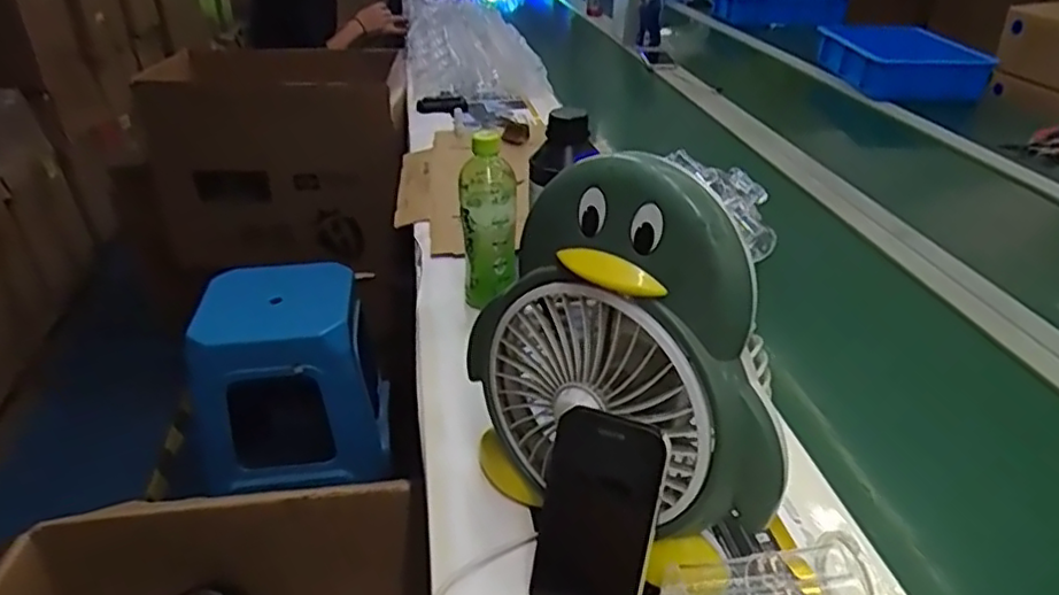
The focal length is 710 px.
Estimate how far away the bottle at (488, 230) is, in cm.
82.4
